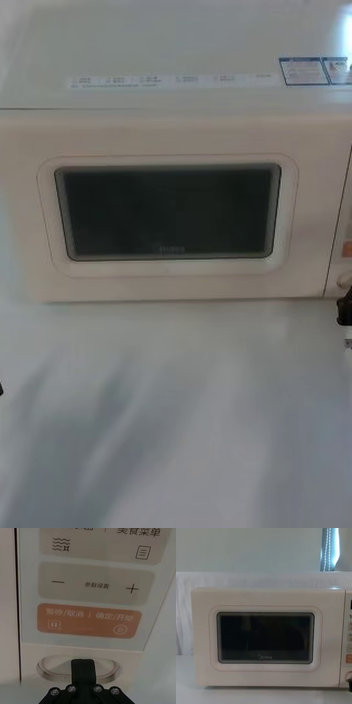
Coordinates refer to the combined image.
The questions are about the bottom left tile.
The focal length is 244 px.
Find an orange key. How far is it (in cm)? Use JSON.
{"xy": [89, 622], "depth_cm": 13.9}
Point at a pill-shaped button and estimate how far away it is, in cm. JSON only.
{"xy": [53, 666], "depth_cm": 16.4}
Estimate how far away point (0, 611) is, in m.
0.136
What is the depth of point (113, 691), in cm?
13.7
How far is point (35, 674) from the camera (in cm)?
16.9
